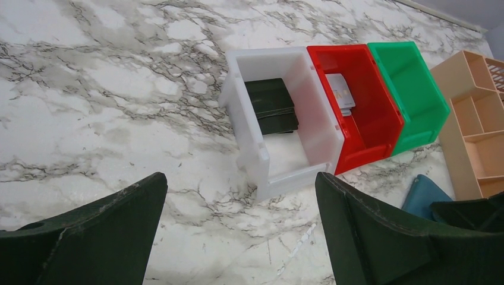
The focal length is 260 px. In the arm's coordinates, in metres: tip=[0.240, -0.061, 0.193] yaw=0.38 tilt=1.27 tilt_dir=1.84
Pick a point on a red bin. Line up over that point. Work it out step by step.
Red bin: pixel (371, 127)
Going straight down, the gripper lands at: (195, 214)
Error right in the image ~ 0.267 m
Error up in the image ~ 0.143 m
Image right, in the arm's axes = (cos(yaw), sin(yaw)) = (cos(0.38), sin(0.38)) = (0.929, 0.371)
Image up, in the arm's axes = (-sin(yaw), cos(yaw)) = (-0.371, 0.929)
Move = error right * image right + error up * image up = 0.267 * (0.929, 0.371) + 0.143 * (-0.371, 0.929) = (0.195, 0.232) m
Goal = tip + move = (0.240, -0.061) + (0.195, 0.232) = (0.435, 0.171) m
Distance to move = sqrt(0.195**2 + 0.232**2) = 0.303 m
Lined up before the move (within 0.02 m)? 0.303 >= 0.02, so no
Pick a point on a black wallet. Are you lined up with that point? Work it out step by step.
Black wallet: pixel (271, 105)
Going straight down, the gripper lands at: (195, 214)
Error right in the image ~ 0.095 m
Error up in the image ~ 0.155 m
Image right, in the arm's axes = (cos(yaw), sin(yaw)) = (cos(0.38), sin(0.38)) = (0.929, 0.371)
Image up, in the arm's axes = (-sin(yaw), cos(yaw)) = (-0.371, 0.929)
Move = error right * image right + error up * image up = 0.095 * (0.929, 0.371) + 0.155 * (-0.371, 0.929) = (0.031, 0.179) m
Goal = tip + move = (0.240, -0.061) + (0.031, 0.179) = (0.271, 0.118) m
Distance to move = sqrt(0.031**2 + 0.179**2) = 0.182 m
Lined up (within 0.02 m)? 0.182 >= 0.02, so no
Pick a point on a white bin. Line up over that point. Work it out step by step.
White bin: pixel (321, 127)
Going straight down, the gripper lands at: (195, 214)
Error right in the image ~ 0.150 m
Error up in the image ~ 0.112 m
Image right, in the arm's axes = (cos(yaw), sin(yaw)) = (cos(0.38), sin(0.38)) = (0.929, 0.371)
Image up, in the arm's axes = (-sin(yaw), cos(yaw)) = (-0.371, 0.929)
Move = error right * image right + error up * image up = 0.150 * (0.929, 0.371) + 0.112 * (-0.371, 0.929) = (0.098, 0.160) m
Goal = tip + move = (0.240, -0.061) + (0.098, 0.160) = (0.338, 0.099) m
Distance to move = sqrt(0.098**2 + 0.160**2) = 0.188 m
Lined up before the move (within 0.02 m)? 0.188 >= 0.02, so no
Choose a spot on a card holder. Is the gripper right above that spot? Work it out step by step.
Card holder: pixel (423, 196)
Going straight down, the gripper lands at: (195, 214)
Error right in the image ~ 0.380 m
Error up in the image ~ 0.042 m
Image right, in the arm's axes = (cos(yaw), sin(yaw)) = (cos(0.38), sin(0.38)) = (0.929, 0.371)
Image up, in the arm's axes = (-sin(yaw), cos(yaw)) = (-0.371, 0.929)
Move = error right * image right + error up * image up = 0.380 * (0.929, 0.371) + 0.042 * (-0.371, 0.929) = (0.337, 0.180) m
Goal = tip + move = (0.240, -0.061) + (0.337, 0.180) = (0.577, 0.119) m
Distance to move = sqrt(0.337**2 + 0.180**2) = 0.382 m
Lined up (within 0.02 m)? 0.382 >= 0.02, so no
